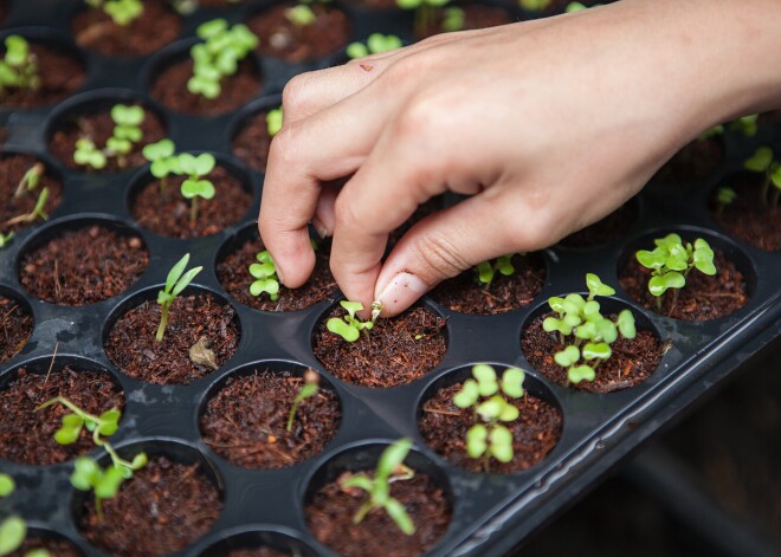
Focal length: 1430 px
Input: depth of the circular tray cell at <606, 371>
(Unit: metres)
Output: That's 0.453 m.
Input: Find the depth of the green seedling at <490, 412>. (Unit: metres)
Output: Roughly 0.418 m.
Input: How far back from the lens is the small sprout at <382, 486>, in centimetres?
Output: Roughly 40.1 cm.
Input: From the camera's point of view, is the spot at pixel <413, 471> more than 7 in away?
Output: yes
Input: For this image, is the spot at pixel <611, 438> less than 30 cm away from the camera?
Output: no
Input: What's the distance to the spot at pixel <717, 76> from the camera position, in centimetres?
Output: 42.9 cm, roughly.
